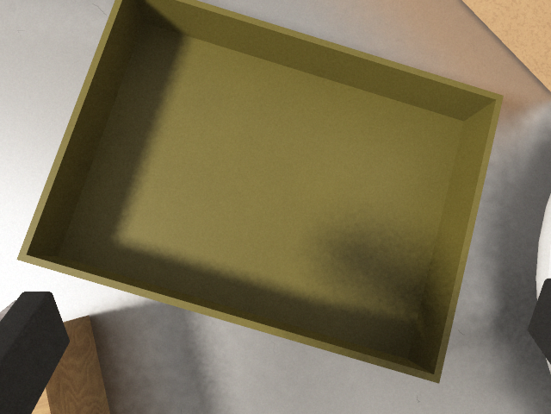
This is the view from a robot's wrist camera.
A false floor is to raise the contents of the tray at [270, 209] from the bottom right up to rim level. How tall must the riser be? 2.5 centimetres
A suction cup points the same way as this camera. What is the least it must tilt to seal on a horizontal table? 9°
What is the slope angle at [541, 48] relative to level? 90°
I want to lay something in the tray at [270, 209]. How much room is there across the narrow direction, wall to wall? 10.3 centimetres
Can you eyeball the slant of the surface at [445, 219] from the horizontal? 90°
